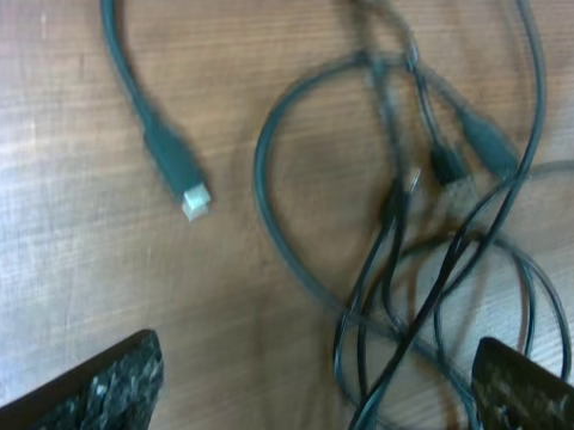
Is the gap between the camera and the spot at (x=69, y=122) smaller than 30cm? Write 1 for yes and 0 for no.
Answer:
1
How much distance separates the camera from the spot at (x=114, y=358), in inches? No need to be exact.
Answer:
The spot at (x=114, y=358) sits about 3in away.
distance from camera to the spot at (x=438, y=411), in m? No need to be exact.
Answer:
Approximately 0.18m.
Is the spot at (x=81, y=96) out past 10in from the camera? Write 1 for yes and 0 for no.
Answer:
0
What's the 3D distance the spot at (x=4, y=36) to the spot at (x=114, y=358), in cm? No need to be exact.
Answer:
Around 11cm.
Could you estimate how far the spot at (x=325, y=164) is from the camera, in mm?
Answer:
156mm from the camera.
